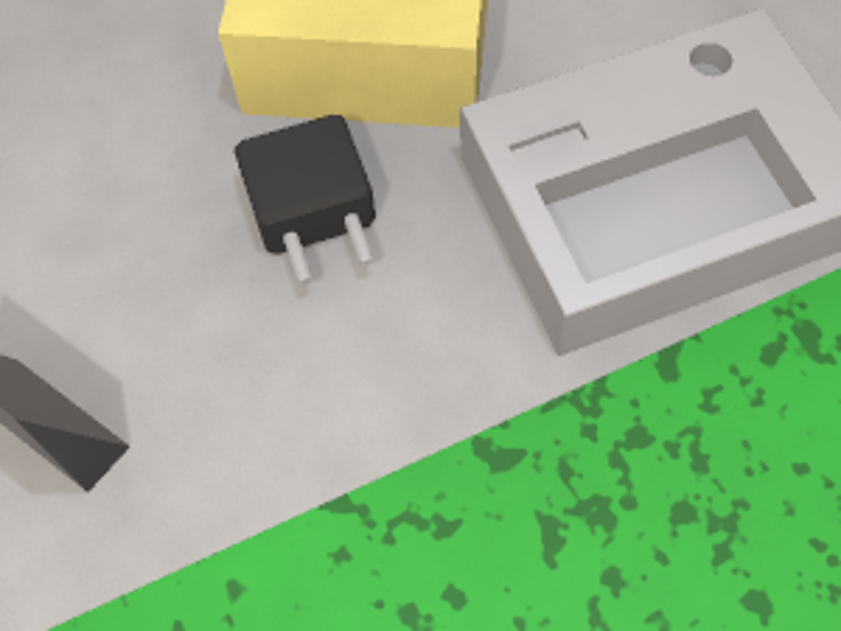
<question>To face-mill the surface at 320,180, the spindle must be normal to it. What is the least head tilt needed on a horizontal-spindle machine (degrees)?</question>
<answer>89 degrees</answer>
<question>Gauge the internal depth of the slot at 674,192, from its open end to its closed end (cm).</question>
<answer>1.4 cm</answer>
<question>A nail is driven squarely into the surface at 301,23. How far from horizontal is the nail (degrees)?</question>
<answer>88 degrees</answer>
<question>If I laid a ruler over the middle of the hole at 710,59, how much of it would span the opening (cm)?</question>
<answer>1.3 cm</answer>
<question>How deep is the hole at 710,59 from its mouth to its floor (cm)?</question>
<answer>1.0 cm</answer>
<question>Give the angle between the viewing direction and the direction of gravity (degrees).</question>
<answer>28 degrees</answer>
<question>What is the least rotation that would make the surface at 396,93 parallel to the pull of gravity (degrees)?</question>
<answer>0 degrees</answer>
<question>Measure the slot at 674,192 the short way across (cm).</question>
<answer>3.6 cm</answer>
